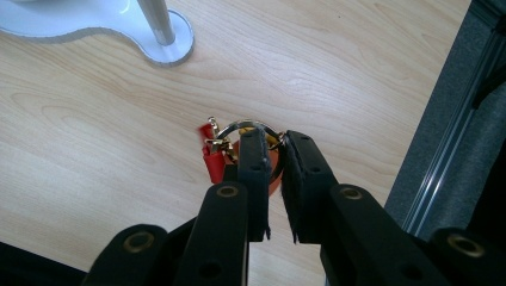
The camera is 29.7 centimetres above the tabletop.
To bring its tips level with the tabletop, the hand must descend 18.8 centimetres.
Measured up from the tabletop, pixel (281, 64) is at 0.0 centimetres.
